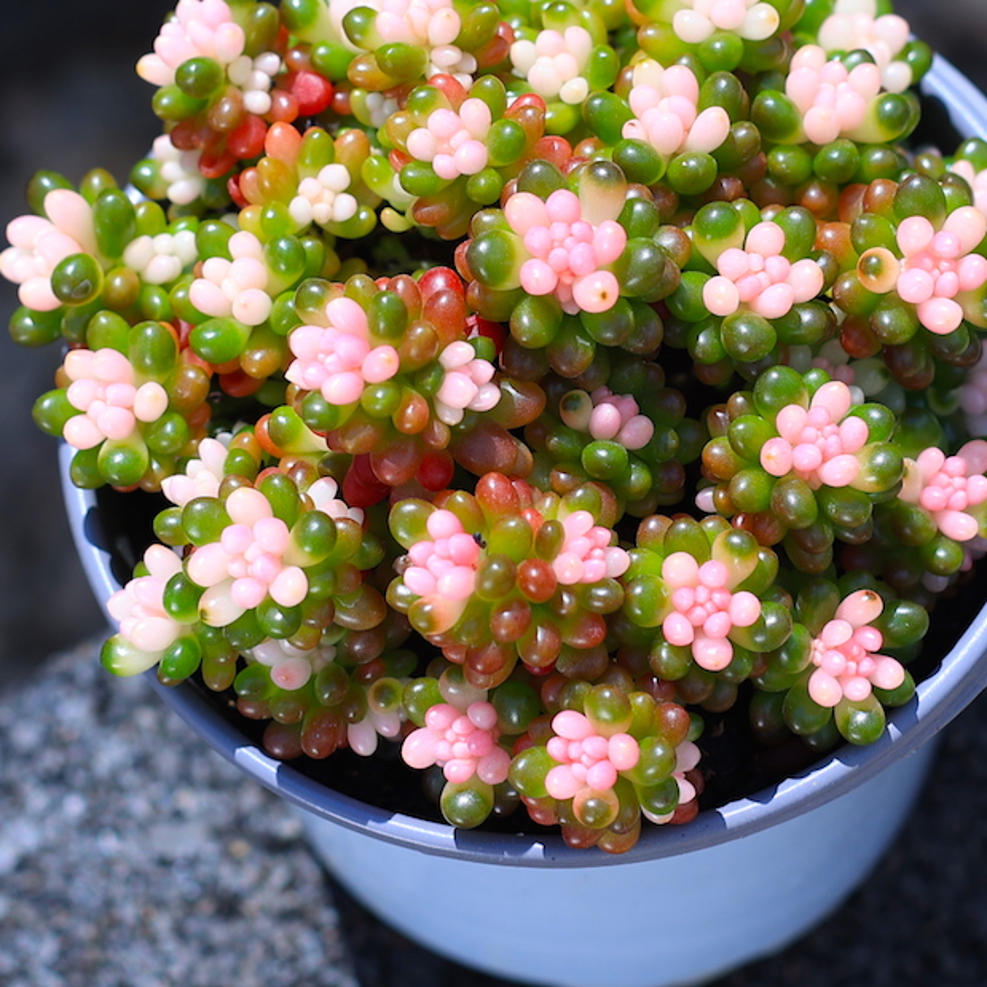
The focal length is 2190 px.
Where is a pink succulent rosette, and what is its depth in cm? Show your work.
Pixel: (603, 761)
Endpoints: (546, 750), (692, 785)
Span in the image = √((692 - 546)² + (785 - 750)²) = 150 px
True span ≈ 1.3 cm
Depth = focal length · true span / span in the image = 2190 · 1.3 / 150 = 19.0 cm
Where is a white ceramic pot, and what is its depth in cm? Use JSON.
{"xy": [743, 839], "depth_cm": 21.9}
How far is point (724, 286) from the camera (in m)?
0.191
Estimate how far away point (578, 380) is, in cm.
19.6
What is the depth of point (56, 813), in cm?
27.9
